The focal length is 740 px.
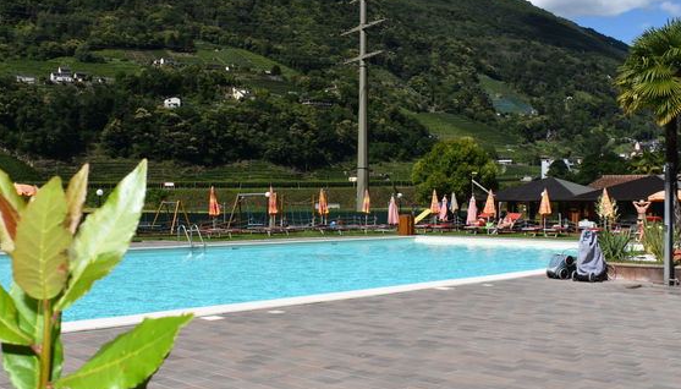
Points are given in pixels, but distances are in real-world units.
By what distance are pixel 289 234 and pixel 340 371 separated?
2339cm

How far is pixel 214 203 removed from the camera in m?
30.1

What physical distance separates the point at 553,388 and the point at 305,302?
5.09 meters

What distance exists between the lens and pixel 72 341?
7.52 meters

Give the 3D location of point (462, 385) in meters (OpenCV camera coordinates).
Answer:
(0.96, 1.50, 5.82)

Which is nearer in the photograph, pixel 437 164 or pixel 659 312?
pixel 659 312

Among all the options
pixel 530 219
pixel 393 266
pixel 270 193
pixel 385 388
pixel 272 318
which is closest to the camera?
pixel 385 388

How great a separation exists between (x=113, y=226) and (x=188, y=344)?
23.4ft

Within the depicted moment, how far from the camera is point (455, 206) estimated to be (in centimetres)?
3494

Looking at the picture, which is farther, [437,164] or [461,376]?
[437,164]

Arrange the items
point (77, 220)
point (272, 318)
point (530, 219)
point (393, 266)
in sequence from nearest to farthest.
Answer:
point (77, 220)
point (272, 318)
point (393, 266)
point (530, 219)

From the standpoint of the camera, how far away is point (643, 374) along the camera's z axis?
6.28 meters

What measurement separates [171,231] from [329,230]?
6.77 m

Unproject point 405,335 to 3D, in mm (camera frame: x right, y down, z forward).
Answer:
(702, 1534, 8028)

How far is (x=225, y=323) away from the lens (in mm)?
8679

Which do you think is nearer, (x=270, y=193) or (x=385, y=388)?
(x=385, y=388)

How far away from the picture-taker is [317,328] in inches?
330

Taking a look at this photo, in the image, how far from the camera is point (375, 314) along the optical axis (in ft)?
31.1

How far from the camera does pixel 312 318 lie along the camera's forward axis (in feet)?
29.8

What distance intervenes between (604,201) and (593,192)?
425 inches

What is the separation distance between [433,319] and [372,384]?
3.42 m

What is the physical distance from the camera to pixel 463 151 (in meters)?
58.5

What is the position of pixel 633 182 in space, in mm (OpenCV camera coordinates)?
(14178, -561, 36001)
